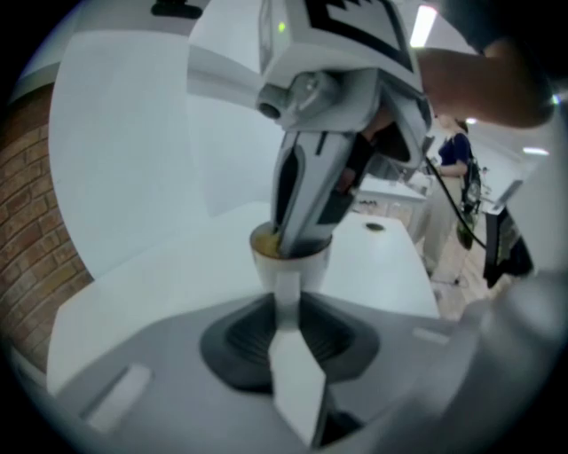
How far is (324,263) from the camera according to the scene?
3.93 inches

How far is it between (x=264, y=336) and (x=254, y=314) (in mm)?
17

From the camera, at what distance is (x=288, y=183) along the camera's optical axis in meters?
0.12

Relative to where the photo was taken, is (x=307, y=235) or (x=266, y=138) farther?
(x=266, y=138)

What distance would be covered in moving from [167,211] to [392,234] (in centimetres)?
61.2

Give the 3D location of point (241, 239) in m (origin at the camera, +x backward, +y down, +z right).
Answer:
(-0.307, 0.033, -0.102)

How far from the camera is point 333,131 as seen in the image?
0.227 ft

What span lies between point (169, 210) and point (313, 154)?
0.45 metres

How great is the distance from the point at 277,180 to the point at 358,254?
190 millimetres

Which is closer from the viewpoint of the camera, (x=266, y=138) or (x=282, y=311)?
(x=282, y=311)

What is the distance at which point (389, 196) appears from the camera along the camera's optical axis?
0.73m

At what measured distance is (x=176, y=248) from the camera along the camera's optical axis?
0.914 ft

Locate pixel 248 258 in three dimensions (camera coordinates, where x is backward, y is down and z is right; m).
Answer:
(-0.244, 0.062, -0.070)

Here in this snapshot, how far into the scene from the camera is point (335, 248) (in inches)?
9.43

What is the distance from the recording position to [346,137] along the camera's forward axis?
2.52 inches

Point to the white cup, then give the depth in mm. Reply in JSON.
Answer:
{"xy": [315, 265], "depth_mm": 94}

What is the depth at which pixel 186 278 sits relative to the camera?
0.19 m

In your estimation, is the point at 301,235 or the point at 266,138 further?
the point at 266,138
